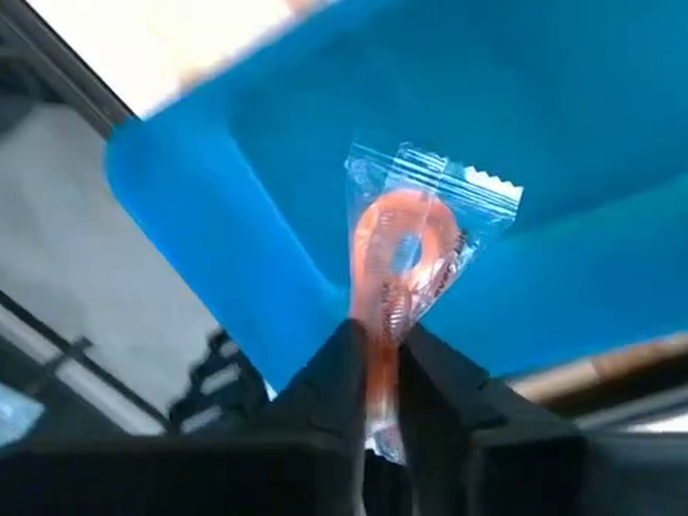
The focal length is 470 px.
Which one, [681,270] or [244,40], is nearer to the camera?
[681,270]

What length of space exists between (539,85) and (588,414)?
16.3 centimetres

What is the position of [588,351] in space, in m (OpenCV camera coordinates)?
(0.076, 0.029, 0.145)

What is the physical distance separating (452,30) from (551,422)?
14.3cm

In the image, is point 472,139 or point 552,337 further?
point 472,139

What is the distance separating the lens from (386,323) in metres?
0.098

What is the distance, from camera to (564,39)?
157 mm

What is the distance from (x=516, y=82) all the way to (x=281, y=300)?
0.121 metres

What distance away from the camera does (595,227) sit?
0.586ft

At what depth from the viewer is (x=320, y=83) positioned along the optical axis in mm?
178

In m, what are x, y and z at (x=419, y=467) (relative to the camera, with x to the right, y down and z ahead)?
(0.013, 0.037, 0.082)

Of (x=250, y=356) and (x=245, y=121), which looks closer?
(x=250, y=356)

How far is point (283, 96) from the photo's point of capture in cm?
18.3

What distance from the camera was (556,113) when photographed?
170mm

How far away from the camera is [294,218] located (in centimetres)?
21.2

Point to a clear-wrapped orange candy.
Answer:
(409, 258)

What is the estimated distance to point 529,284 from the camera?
0.175 meters

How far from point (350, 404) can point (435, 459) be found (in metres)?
0.018
